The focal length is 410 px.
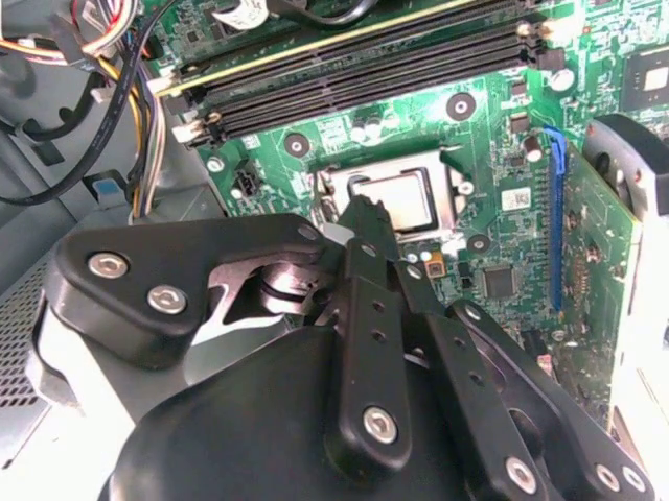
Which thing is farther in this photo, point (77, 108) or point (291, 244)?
point (77, 108)

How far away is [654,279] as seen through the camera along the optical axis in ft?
0.425

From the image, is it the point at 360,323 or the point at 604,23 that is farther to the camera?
the point at 604,23

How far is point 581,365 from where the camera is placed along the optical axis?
202 mm

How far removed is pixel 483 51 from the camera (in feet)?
0.511

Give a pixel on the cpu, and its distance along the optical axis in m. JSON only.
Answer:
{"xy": [406, 199], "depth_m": 0.200}

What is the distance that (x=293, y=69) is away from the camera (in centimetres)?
16.8

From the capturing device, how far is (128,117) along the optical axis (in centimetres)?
20.9

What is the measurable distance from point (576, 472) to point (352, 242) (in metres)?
0.075

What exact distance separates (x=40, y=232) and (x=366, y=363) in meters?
0.245

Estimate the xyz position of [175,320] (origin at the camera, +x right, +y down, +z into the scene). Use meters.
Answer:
(-0.027, 0.012, 0.070)

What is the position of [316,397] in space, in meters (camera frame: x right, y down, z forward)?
(-0.003, 0.026, 0.072)

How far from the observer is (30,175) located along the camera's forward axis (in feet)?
0.783

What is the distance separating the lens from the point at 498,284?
0.757 feet

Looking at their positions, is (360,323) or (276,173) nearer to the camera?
(360,323)

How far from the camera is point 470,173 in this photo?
0.637 feet

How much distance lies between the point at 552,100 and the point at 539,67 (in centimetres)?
3.2

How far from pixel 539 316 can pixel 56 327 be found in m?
0.246
